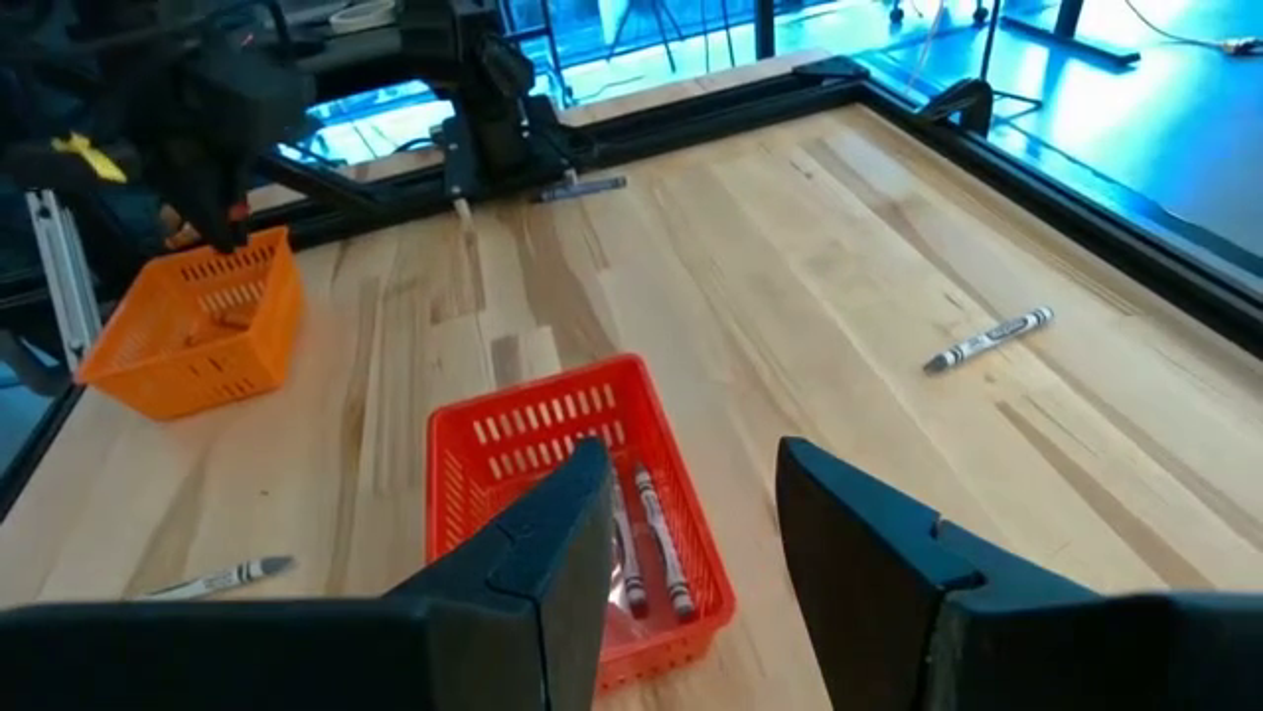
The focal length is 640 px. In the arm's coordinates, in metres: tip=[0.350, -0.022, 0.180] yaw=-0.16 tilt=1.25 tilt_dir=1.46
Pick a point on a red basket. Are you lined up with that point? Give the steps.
Red basket: pixel (516, 445)
Spot straight below the gripper: below the image
Gap right in the image ≈ -0.107 m
Gap up in the image ≈ 0.163 m
Image right, in the arm's axes = (cos(yaw), sin(yaw)) = (cos(-0.16), sin(-0.16)) = (0.987, -0.159)
Image up, in the arm's axes = (-sin(yaw), cos(yaw)) = (0.159, 0.987)
Move = gap right × image right + gap up × image up = -0.107 × (0.987, -0.159) + 0.163 × (0.159, 0.987) = (-0.080, 0.178) m
Goal = tip + move = (0.350, -0.022) + (-0.080, 0.178) = (0.270, 0.156) m
Length of the move = √((-0.080)² + 0.178²) = 0.195 m
Lined up (within 0.02 m)? 0.195 ≥ 0.02, so no
